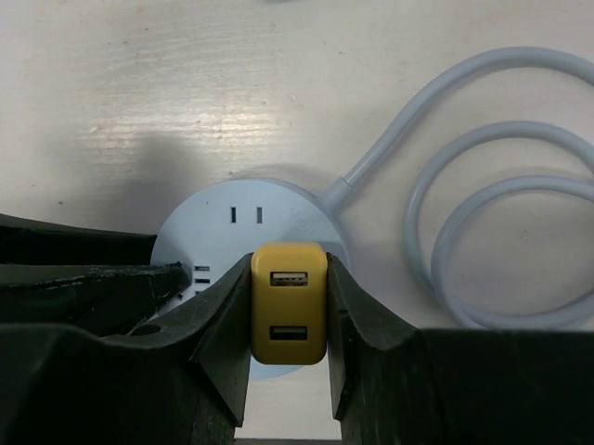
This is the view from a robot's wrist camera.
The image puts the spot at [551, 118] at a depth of 0.179m.
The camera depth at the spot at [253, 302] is 0.122m.
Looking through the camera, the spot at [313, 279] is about 0.120m away.
